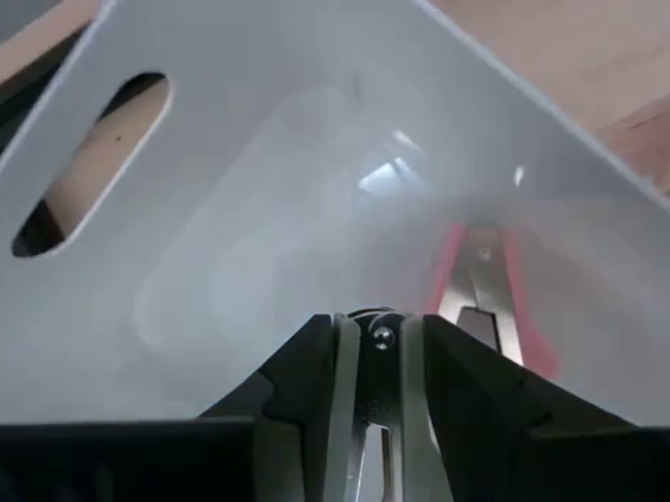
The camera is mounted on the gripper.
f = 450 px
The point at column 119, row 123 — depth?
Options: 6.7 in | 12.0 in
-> 6.7 in
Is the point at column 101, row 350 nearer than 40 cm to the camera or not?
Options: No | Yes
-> Yes
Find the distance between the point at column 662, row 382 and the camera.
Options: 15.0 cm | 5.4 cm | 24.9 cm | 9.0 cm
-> 15.0 cm
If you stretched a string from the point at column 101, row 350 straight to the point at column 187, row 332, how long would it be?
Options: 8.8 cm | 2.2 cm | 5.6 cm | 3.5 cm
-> 3.5 cm
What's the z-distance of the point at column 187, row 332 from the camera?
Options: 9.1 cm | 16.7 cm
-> 16.7 cm
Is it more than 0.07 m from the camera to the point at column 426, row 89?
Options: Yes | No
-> Yes
